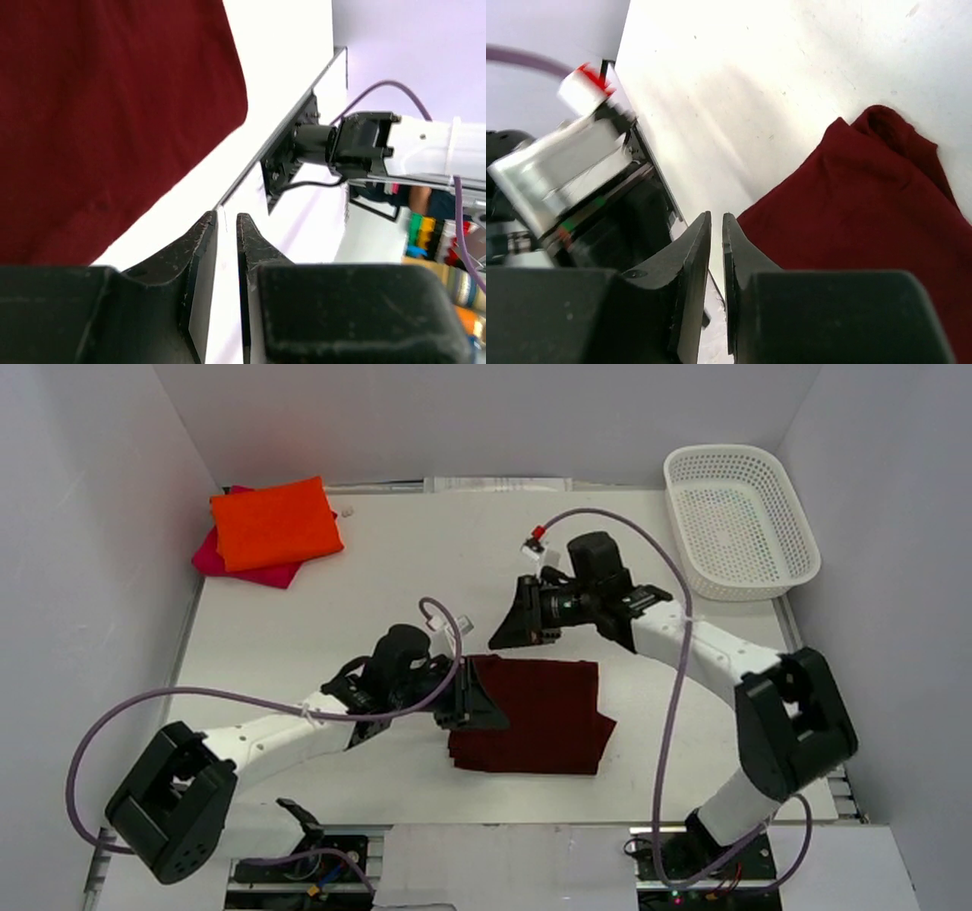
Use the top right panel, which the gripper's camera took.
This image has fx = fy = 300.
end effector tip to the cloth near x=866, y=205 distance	12.3 centimeters.
